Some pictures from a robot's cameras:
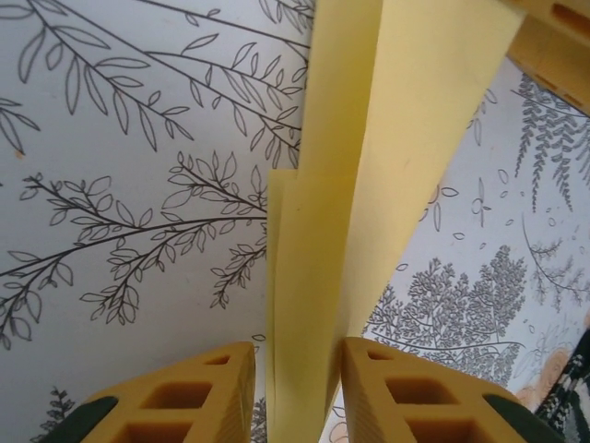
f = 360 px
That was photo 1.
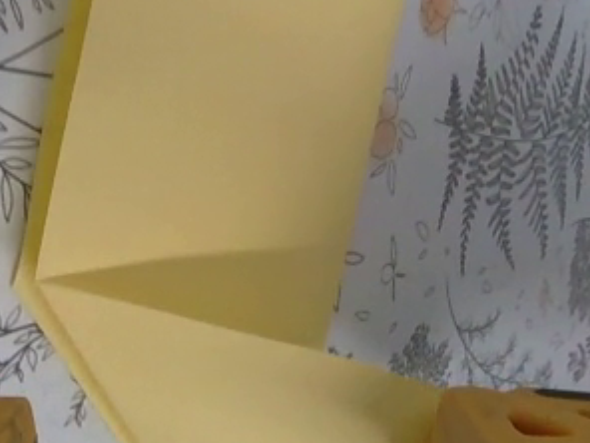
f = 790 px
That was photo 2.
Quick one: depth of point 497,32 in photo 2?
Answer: 262 millimetres.
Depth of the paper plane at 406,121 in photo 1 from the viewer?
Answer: 96 millimetres.
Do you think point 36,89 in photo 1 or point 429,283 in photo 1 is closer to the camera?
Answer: Point 36,89 in photo 1.
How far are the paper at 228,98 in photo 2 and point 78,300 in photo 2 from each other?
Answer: 51 millimetres.
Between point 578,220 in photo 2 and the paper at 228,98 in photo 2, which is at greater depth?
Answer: Point 578,220 in photo 2.
